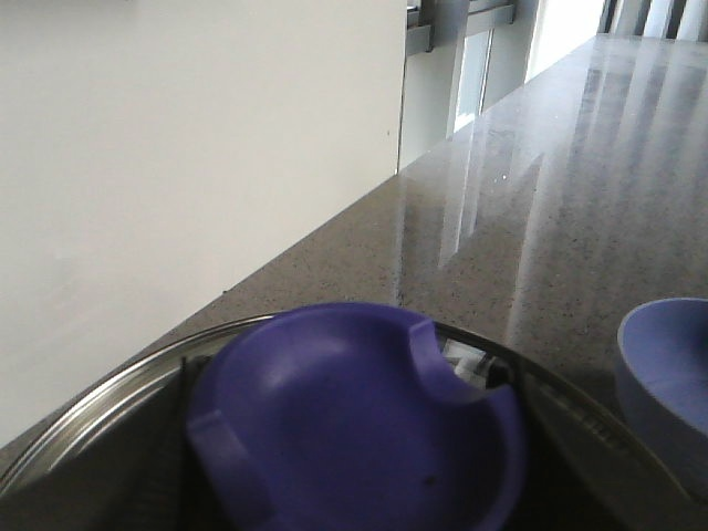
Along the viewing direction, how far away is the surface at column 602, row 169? 78.4 centimetres
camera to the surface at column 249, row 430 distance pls 9.4 centimetres
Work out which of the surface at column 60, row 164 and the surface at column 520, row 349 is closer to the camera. the surface at column 60, row 164
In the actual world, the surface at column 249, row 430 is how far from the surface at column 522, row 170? 73.7 centimetres
